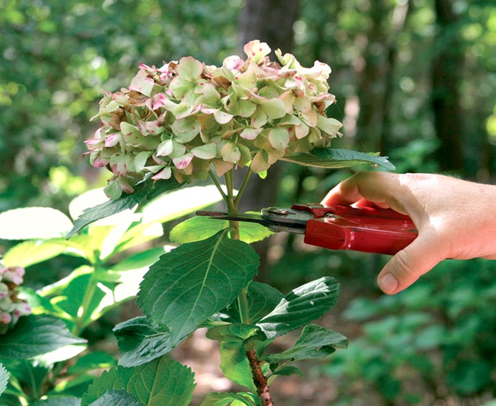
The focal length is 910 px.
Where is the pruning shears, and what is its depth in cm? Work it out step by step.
Position in the image: (336, 226)
Opposite edges: (196, 212), (416, 234)
Size in pixels = √((416 - 196)² + (234 - 212)²) = 221 px
Actual size ≈ 17.4 cm
Depth = focal length · actual size / size in pixels = 910 · 17.4 / 221 = 71.6 cm
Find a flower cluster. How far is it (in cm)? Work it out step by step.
Position in the image: (212, 118)
Opposite edges: (87, 143), (331, 94)
Size in pixels = √((331 - 87)² + (143 - 94)²) = 249 px
Actual size ≈ 17.1 cm
Depth = focal length · actual size / size in pixels = 910 · 17.1 / 249 = 62.5 cm
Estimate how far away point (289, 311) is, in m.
0.678
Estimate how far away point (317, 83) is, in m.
0.665
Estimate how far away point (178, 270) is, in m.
0.634
